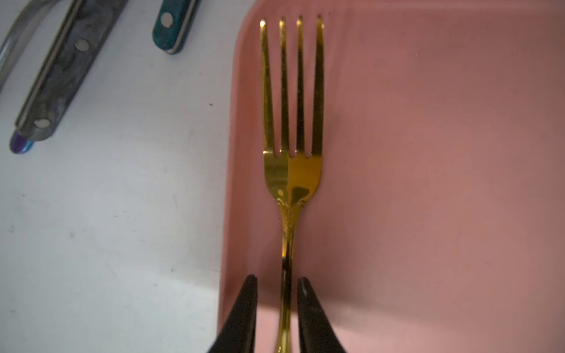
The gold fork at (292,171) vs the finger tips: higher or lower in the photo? Higher.
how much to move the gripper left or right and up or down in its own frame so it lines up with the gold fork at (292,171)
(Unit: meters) Right: 0.005m, up: 0.049m.
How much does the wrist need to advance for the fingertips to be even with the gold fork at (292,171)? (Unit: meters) 0.017m.
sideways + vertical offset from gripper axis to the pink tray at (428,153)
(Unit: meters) Right: 0.064m, up: 0.057m.
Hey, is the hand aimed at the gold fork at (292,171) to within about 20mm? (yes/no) No.
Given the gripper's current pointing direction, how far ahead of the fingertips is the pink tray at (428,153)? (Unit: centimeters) 1.7cm.
